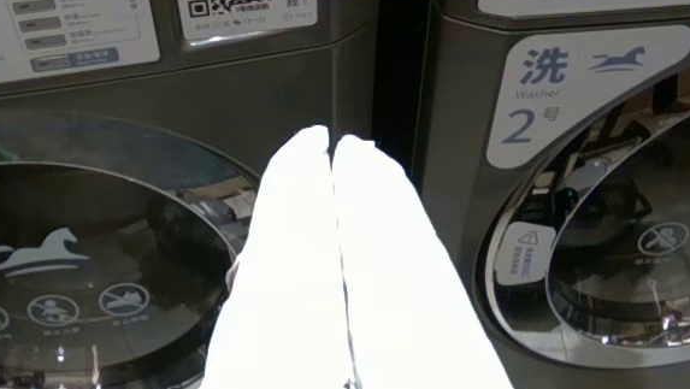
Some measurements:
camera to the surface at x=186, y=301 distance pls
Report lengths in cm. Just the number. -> 83.9
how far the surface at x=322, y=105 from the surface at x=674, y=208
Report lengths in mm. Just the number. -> 416
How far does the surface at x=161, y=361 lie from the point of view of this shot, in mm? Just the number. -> 912
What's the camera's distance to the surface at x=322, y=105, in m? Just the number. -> 0.662
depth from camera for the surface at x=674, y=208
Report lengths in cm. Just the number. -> 85.5
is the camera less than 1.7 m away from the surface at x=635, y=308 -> yes
